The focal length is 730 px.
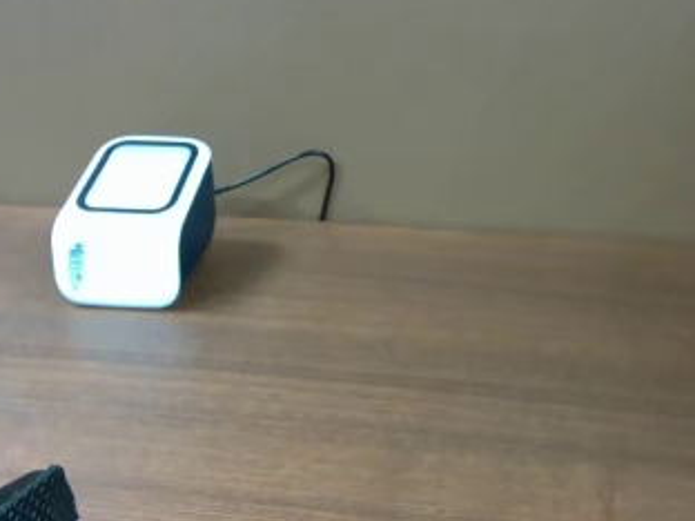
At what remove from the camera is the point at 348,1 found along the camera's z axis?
0.563m

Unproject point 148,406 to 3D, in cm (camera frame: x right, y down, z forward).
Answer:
(-11.0, 8.1, 42.0)

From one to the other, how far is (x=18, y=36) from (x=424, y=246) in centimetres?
38.1

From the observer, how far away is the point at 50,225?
2.117 feet

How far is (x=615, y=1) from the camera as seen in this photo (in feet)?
1.723

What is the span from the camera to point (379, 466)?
0.368 meters

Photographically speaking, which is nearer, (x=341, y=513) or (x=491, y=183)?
(x=341, y=513)

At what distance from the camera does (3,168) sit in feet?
2.248

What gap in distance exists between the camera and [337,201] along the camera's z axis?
2.106 ft

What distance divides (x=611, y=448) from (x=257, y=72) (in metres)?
0.405

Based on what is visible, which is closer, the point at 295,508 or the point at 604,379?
the point at 295,508

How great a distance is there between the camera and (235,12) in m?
0.584

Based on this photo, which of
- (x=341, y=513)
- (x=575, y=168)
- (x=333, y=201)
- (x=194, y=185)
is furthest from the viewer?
(x=333, y=201)

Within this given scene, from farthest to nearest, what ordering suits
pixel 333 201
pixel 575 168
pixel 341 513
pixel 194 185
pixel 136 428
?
pixel 333 201 > pixel 575 168 > pixel 194 185 > pixel 136 428 > pixel 341 513

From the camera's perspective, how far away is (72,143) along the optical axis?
2.174ft

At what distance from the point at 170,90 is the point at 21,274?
19.0 centimetres

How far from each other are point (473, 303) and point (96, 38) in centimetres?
38.0

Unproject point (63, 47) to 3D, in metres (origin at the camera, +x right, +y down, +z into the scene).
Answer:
(-0.235, -0.179, 0.625)

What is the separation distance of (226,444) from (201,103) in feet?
1.098

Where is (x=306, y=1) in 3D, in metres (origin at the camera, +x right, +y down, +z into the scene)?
(-0.031, -0.205, 0.570)

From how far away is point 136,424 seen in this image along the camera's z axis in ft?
1.332

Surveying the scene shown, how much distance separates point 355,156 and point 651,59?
0.829 feet
